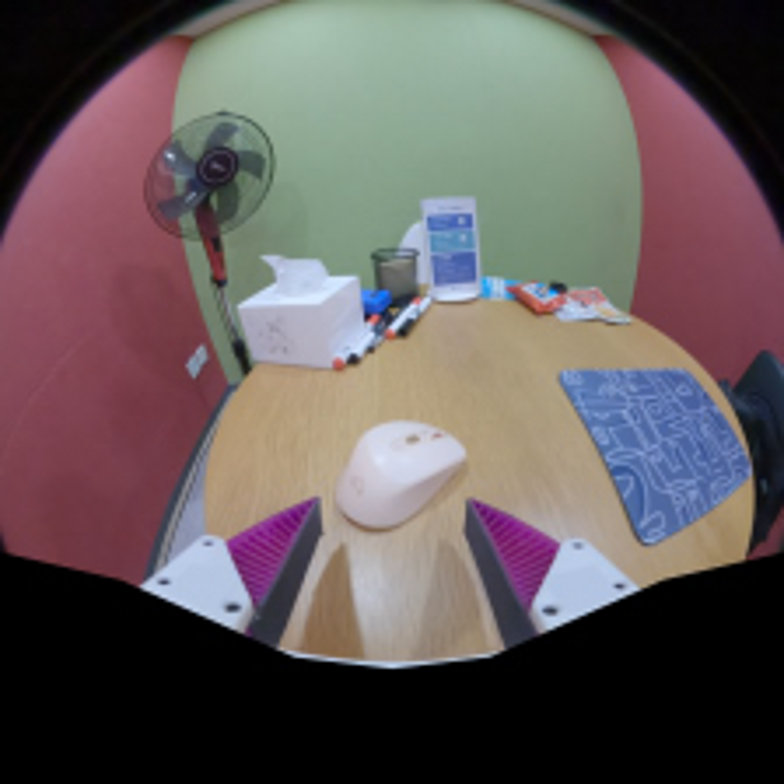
(1) Versus the pale mouse at x=393, y=470, is the fan at x=215, y=173 further right or further left in the image?
Solution: left
(2) With the gripper camera view in mind, would the pale mouse at x=393, y=470 be narrower than 0.04 meters? Reply YES or NO.
Solution: NO
(3) would the white box at x=313, y=330 travel farther from the camera or closer to it on its way to the fan at x=215, y=173?
Solution: farther
(4) in the photo, does the white box at x=313, y=330 have to go down or up to get to the pale mouse at x=393, y=470?
Solution: down
(5) The pale mouse at x=393, y=470 is the target. Does the white box at x=313, y=330 need to go farther from the camera or closer to it to reach it? Answer with one word.
Solution: closer
(6) To put the white box at x=313, y=330 at the fan at x=215, y=173, which way in the frame must it move? Answer with up or down.
Solution: up
